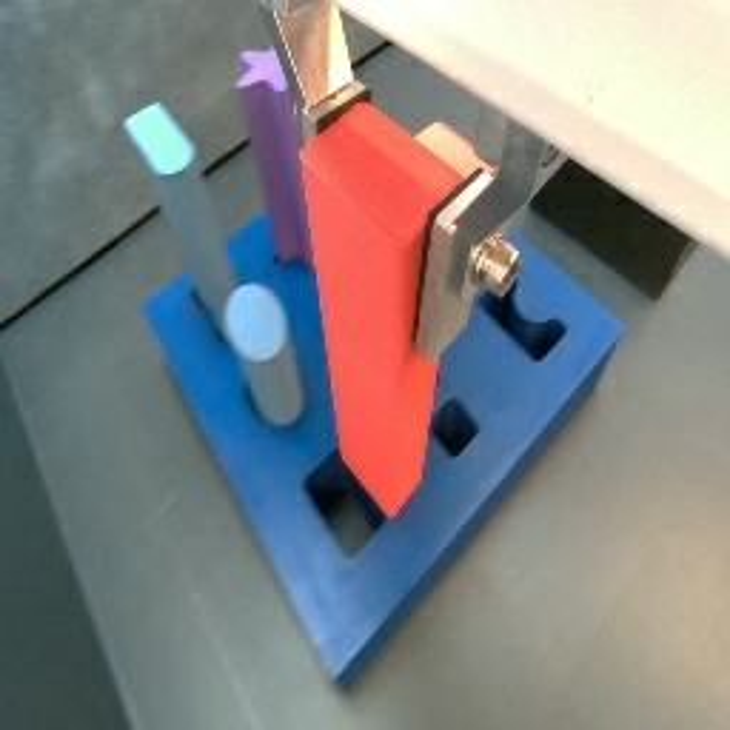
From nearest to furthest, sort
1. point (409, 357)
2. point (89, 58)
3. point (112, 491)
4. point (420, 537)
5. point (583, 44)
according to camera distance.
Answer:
point (583, 44), point (409, 357), point (420, 537), point (112, 491), point (89, 58)

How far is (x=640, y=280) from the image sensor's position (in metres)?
0.346

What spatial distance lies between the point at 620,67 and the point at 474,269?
0.052 metres

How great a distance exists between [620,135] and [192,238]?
219 millimetres

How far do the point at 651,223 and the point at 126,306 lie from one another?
1.375ft

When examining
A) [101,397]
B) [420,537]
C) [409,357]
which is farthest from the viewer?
[101,397]

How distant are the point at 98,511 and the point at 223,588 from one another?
103mm

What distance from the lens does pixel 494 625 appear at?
0.253m

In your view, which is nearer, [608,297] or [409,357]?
[409,357]

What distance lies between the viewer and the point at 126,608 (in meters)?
0.274

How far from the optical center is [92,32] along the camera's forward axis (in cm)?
39.7

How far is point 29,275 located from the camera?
388mm

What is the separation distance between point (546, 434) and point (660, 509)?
3.26 inches

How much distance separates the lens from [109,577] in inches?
11.15

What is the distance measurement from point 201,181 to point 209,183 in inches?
9.58

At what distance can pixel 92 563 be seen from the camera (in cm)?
28.8

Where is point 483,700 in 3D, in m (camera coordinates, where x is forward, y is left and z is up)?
(0.238, -0.068, -0.134)

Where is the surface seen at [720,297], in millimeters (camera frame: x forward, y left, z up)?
(339, -279, 40)

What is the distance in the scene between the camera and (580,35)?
0.224ft

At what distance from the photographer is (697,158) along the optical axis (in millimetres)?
60

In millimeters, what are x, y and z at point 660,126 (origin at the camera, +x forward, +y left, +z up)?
(62, -43, 26)

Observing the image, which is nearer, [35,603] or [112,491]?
[35,603]

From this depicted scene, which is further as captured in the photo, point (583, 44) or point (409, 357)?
point (409, 357)
